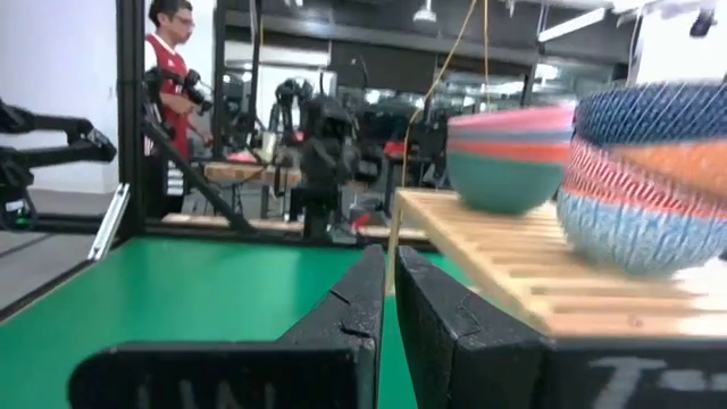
Query: Is it the case that the spot at (232, 273) is closer to the camera than the spot at (420, 66)?
A: No
B: Yes
Result: B
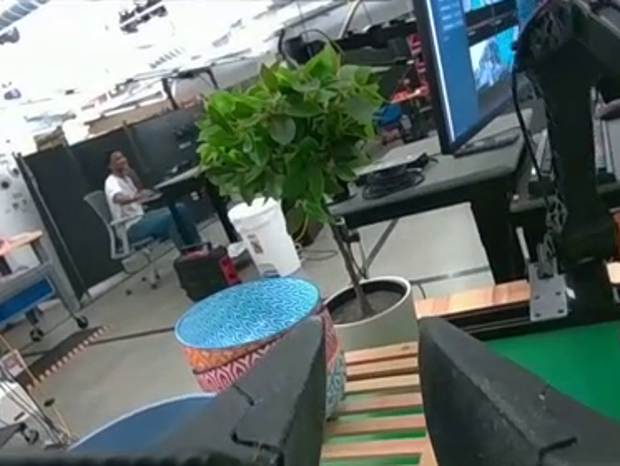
Query: Is it the case that the spot at (386, 260) is closer to the camera than the spot at (346, 396)?
A: Yes
B: No
Result: B
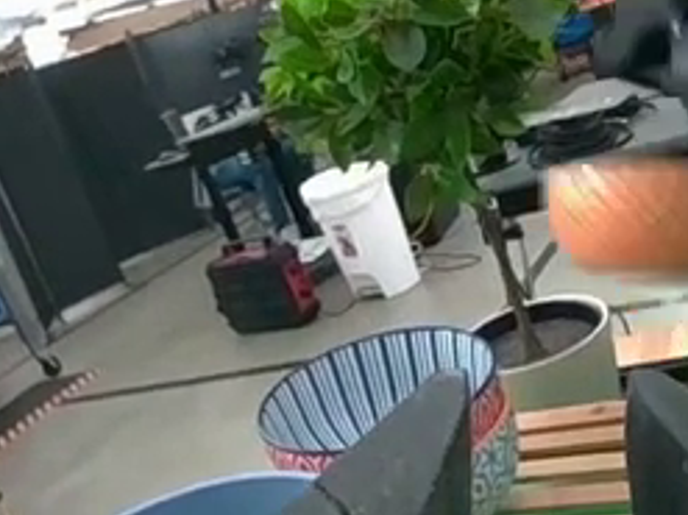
Query: Is it the case that the spot at (221, 143) is closer to the camera than the spot at (235, 313)?
A: No
B: Yes
Result: A
